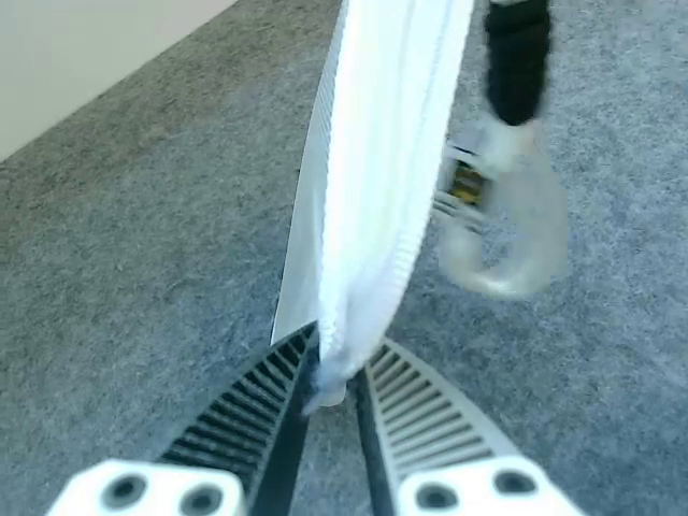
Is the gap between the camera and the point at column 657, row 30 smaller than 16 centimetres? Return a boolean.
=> false
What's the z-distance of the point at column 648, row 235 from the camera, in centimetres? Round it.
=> 27 centimetres
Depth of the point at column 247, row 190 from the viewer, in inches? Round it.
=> 13 inches
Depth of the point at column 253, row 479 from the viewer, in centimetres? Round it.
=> 8 centimetres
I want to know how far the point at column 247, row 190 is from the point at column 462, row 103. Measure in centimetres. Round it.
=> 16 centimetres
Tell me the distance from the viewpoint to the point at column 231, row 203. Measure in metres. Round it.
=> 0.33 metres
